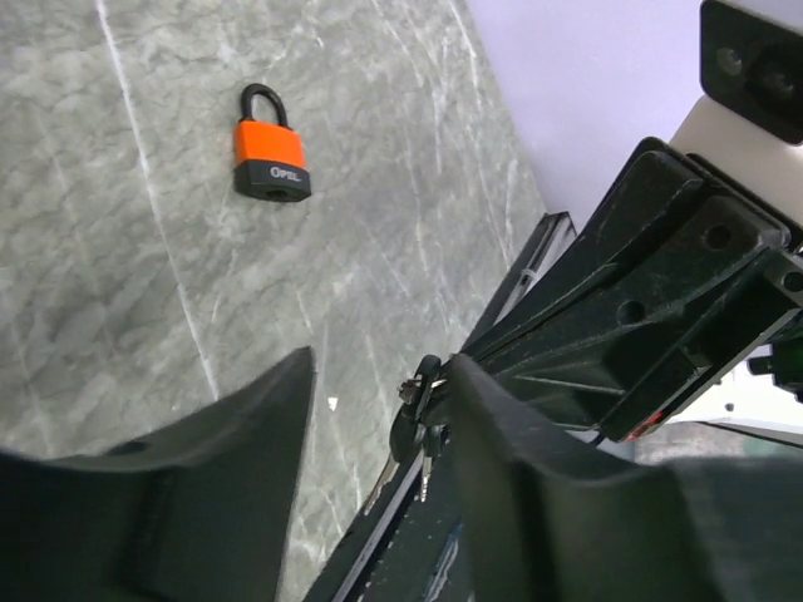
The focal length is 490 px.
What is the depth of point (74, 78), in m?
0.236
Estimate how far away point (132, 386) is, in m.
0.241
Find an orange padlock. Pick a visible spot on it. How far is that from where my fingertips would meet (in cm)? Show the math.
Where the fingertips would meet: pixel (380, 362), depth: about 14.9 cm
Orange padlock: pixel (270, 148), depth: about 29.2 cm
Ahead = object depth - fingertip depth = 29.2 - 14.9 = 14.3 cm
Right of the fingertips: about -7.1 cm
Down from the fingertips: about -11.1 cm
Total distance = sqrt(ahead^2 + right^2 + down^2) = sqrt(14.3^2 + (-7.1)^2 + (-11.1)^2) = 19.4 cm
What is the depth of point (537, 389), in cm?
18.5
